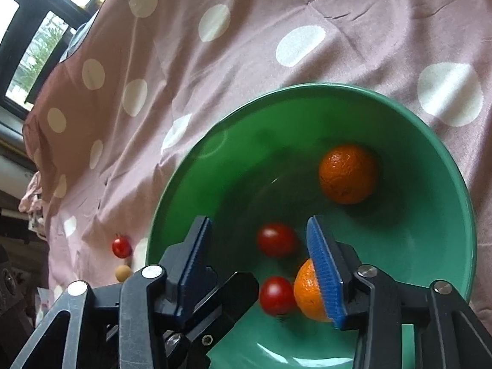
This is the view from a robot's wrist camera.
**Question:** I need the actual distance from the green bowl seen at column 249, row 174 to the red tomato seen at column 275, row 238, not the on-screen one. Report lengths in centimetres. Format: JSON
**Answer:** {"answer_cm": 6.2}

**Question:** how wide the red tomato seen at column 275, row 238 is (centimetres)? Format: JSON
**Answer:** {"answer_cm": 3.1}

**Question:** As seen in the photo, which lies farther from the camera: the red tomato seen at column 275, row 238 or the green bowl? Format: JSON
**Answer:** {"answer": "green bowl"}

